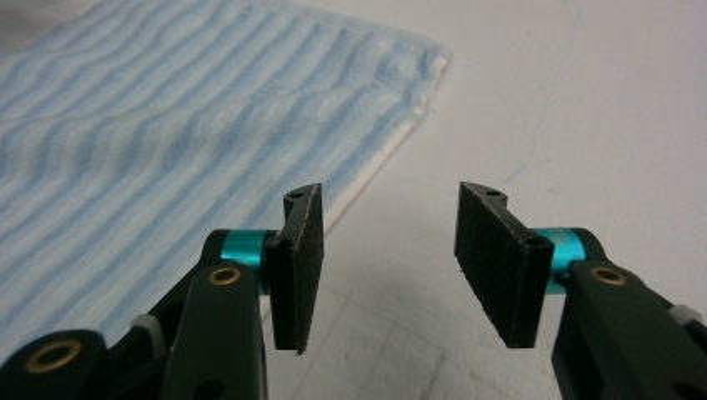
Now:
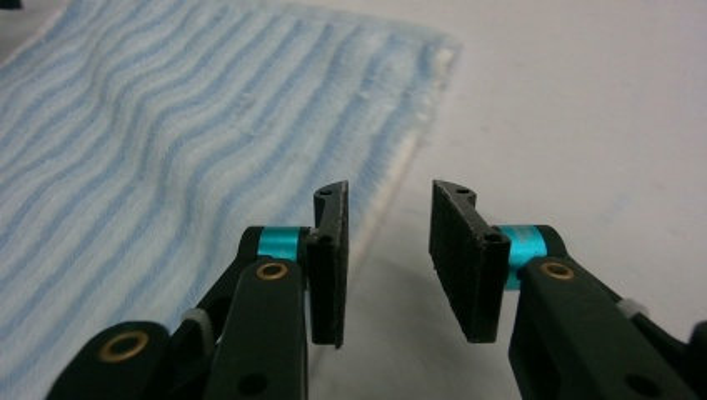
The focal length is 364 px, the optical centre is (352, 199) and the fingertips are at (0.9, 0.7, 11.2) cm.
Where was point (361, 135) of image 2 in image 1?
[367, 120]
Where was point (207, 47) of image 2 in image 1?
[236, 40]
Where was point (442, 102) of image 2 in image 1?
[435, 99]
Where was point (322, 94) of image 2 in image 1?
[339, 86]
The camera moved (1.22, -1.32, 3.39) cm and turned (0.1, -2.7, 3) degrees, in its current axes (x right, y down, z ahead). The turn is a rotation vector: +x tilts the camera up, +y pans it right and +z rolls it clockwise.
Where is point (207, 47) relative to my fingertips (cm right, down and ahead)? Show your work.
Match in image 1: (236, 40)
Lens distortion: small
With the camera's turn undone = (236, 40) rotated by (-0.1, 2.7, -3) degrees = (247, 49)
Parallax in x = 247 − 207 = 40 px
Pixels from centre = 247 − 352 = -105 px
Depth = (focal length × move right − pixels from centre × move ahead) / parallax = (364 × 1.22 − (-105) × 3.39) / 40 = (444.08 − (-355.95)) / 40 = 800.03 / 40 = 20.0 cm
Right of the camera = (x − centre x) × depth / focal length = (207 − 352) × 20.0 / 364 = -8.0 cm
Down from the camera = (y − centre y) × depth / focal length = (47 − 199) × 20.0 / 364 = -8.4 cm
From the fingertips = (right, down, depth) − fingertips = (-8.0, -8.4, 20.0) − (0.9, 0.7, 11.2) = (-8.9, -9.1, 8.8) cm
Between the fingers? no
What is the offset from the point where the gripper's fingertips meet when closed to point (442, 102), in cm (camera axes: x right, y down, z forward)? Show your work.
Match in image 1: (435, 99)
Lens distortion: small
With the camera's turn undone = (435, 99) rotated by (-0.1, 2.7, -3) degrees = (448, 94)
Parallax in y = 94 − 102 = -8 px, too small to triangulate
Depth by eye ≈ 14.8 cm
Right of the camera = (x − centre x) × depth / focal length = (442 − 352) × 14.8 / 364 = 3.7 cm
Down from the camera = (y − centre y) × depth / focal length = (102 − 199) × 14.8 / 364 = -3.9 cm
From the fingertips = (right, down, depth) − fingertips = (3.7, -3.9, 14.8) − (0.9, 0.7, 11.2) = (2.8, -4.6, 3.6) cm
Between the fingers? no
